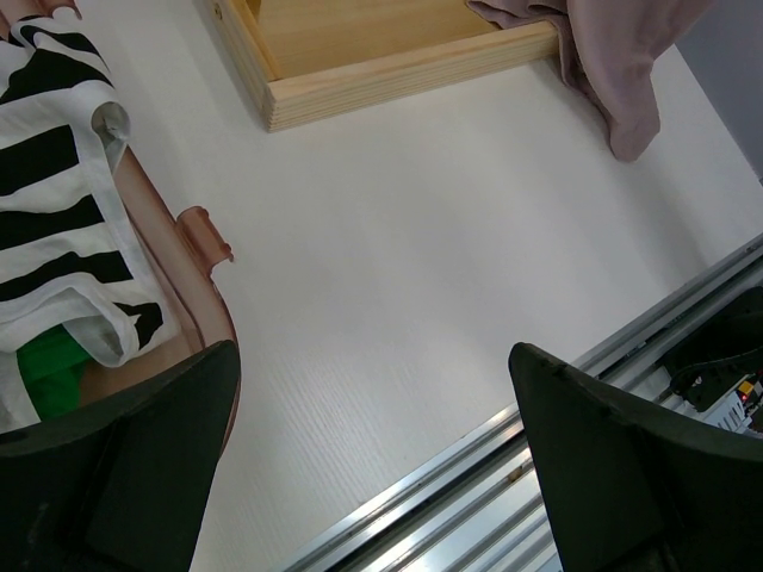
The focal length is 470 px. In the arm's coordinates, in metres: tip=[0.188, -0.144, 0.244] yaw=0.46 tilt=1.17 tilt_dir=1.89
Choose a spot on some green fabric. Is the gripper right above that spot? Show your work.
Green fabric: pixel (51, 362)
Where the gripper would land: (282, 394)
Error right in the image ~ -0.141 m
Error up in the image ~ 0.008 m
Image right, in the arm's axes = (cos(yaw), sin(yaw)) = (cos(0.46), sin(0.46)) = (0.896, 0.444)
Image up, in the arm's axes = (-sin(yaw), cos(yaw)) = (-0.444, 0.896)
Move = error right * image right + error up * image up = -0.141 * (0.896, 0.444) + 0.008 * (-0.444, 0.896) = (-0.130, -0.055) m
Goal = tip + move = (0.188, -0.144) + (-0.130, -0.055) = (0.058, -0.199) m
Distance to move = sqrt((-0.130)**2 + (-0.055)**2) = 0.141 m
Lined up (within 0.02 m)? 0.141 >= 0.02, so no
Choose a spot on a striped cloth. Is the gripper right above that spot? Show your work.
Striped cloth: pixel (75, 271)
Where the gripper would land: (282, 394)
Error right in the image ~ -0.132 m
Error up in the image ~ 0.058 m
Image right, in the arm's axes = (cos(yaw), sin(yaw)) = (cos(0.46), sin(0.46)) = (0.896, 0.444)
Image up, in the arm's axes = (-sin(yaw), cos(yaw)) = (-0.444, 0.896)
Move = error right * image right + error up * image up = -0.132 * (0.896, 0.444) + 0.058 * (-0.444, 0.896) = (-0.144, -0.007) m
Goal = tip + move = (0.188, -0.144) + (-0.144, -0.007) = (0.044, -0.151) m
Distance to move = sqrt((-0.144)**2 + (-0.007)**2) = 0.144 m
Lined up (within 0.02 m)? 0.144 >= 0.02, so no
